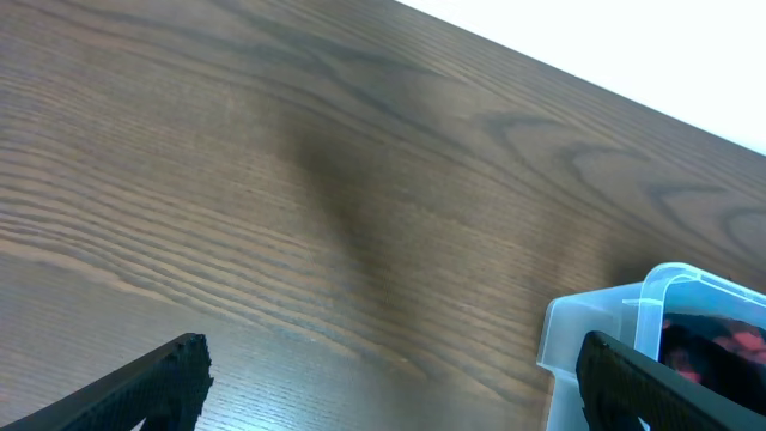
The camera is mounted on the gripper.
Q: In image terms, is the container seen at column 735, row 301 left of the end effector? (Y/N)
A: N
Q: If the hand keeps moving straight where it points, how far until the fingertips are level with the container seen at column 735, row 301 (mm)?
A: approximately 135 mm
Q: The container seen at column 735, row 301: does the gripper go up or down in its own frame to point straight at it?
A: down
